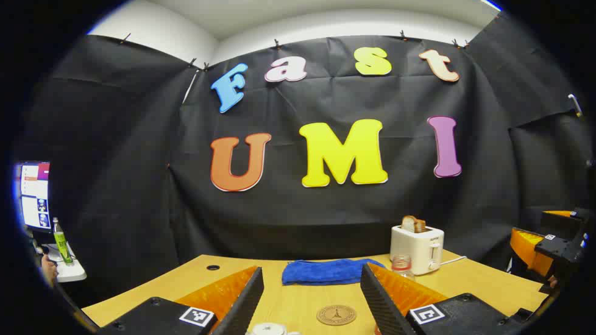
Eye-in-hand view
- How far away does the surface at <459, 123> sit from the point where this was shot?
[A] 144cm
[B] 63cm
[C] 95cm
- B
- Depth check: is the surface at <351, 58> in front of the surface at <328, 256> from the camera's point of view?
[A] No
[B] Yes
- A
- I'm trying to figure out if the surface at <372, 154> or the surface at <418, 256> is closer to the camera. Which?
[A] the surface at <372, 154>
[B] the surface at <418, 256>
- B
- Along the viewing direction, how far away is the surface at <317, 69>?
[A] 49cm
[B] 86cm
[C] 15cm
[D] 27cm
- B
